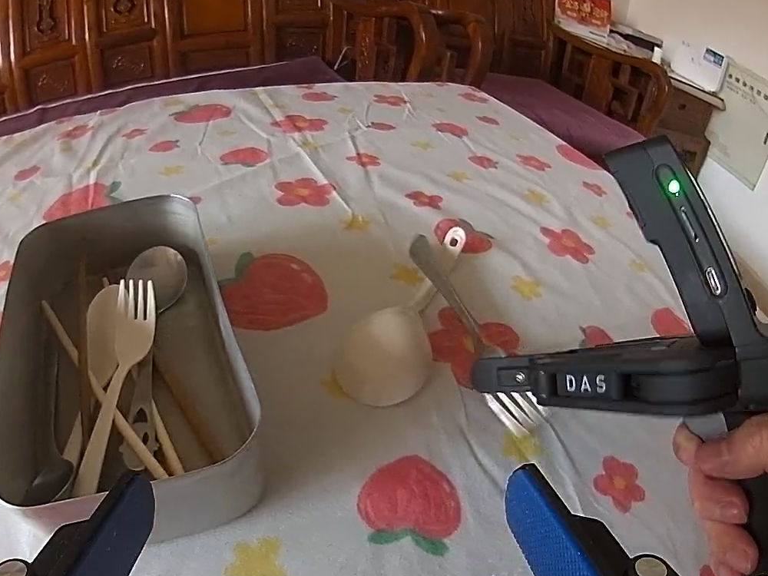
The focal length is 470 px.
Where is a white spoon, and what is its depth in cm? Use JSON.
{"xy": [385, 359], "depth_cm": 25.2}
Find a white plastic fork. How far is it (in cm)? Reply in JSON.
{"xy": [137, 304], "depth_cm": 25.6}
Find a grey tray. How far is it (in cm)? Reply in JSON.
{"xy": [31, 405], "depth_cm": 21.9}
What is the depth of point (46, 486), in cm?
18.8
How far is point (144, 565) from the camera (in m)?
0.183
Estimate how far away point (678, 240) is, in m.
0.131
